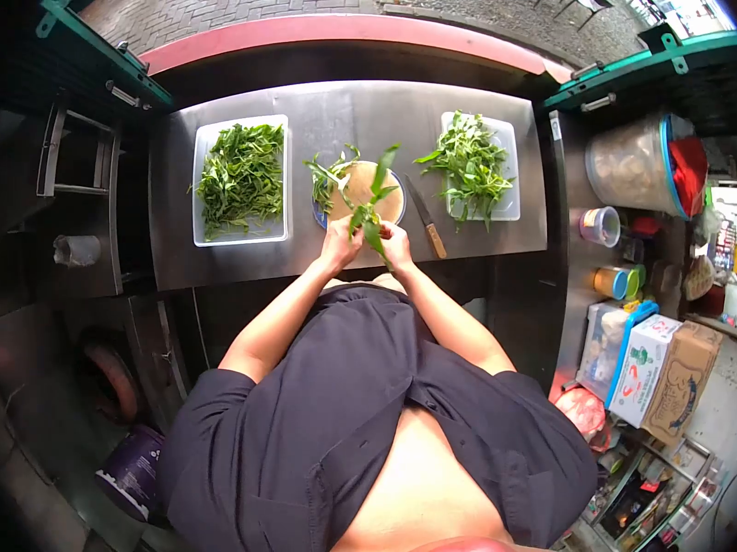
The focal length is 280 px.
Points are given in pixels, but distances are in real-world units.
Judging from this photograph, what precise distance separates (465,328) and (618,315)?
872mm

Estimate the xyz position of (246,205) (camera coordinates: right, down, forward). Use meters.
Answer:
(-0.345, -0.199, 0.732)

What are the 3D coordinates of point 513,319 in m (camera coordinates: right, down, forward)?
(0.756, 0.227, 1.331)

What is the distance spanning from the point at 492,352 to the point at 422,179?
0.564m

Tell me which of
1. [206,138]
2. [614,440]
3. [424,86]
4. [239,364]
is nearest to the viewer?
[239,364]

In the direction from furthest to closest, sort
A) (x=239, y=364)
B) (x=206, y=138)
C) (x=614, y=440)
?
(x=614, y=440)
(x=206, y=138)
(x=239, y=364)

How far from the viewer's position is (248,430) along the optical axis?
19.7 centimetres

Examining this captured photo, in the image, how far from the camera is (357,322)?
41.7cm

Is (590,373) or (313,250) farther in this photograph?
(590,373)

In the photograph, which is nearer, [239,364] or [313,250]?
[239,364]

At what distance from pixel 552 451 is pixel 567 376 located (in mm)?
1123

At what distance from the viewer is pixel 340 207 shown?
2.501 ft

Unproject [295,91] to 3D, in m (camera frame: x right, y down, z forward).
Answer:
(-0.225, -0.556, 0.700)

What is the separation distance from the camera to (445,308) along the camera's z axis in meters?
0.509

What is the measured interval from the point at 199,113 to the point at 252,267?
21.14 inches

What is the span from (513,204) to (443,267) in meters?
0.535

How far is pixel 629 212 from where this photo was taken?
800 millimetres

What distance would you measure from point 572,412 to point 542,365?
28.8 centimetres

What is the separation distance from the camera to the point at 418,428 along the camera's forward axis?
217mm

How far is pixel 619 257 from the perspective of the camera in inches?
35.95

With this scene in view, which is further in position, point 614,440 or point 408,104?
point 614,440

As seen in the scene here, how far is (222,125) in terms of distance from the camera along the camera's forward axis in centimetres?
66.7

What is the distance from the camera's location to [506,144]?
80.8 cm
